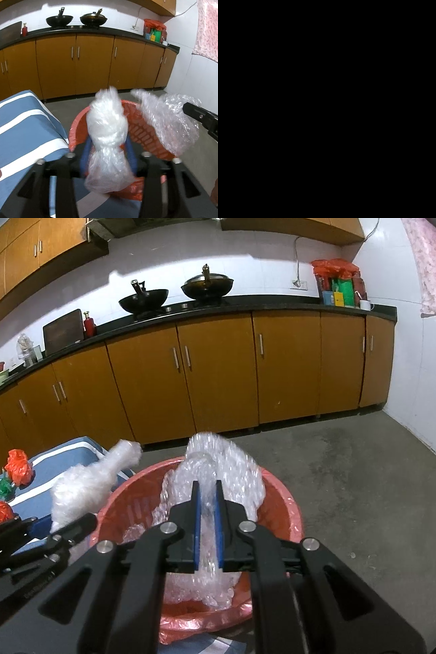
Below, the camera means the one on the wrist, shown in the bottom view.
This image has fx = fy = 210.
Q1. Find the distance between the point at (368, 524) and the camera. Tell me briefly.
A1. It's about 611 mm away.

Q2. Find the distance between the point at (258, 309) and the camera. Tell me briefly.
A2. It's about 866 mm away.

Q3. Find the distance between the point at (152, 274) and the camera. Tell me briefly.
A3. It's about 1097 mm away.

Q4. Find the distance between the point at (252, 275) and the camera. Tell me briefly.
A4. It's about 1180 mm away.

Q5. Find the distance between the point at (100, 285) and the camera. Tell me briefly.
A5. It's about 1057 mm away.

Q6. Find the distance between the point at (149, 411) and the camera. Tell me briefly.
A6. It's about 1090 mm away.

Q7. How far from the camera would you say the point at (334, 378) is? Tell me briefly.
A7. Depth: 1096 mm.

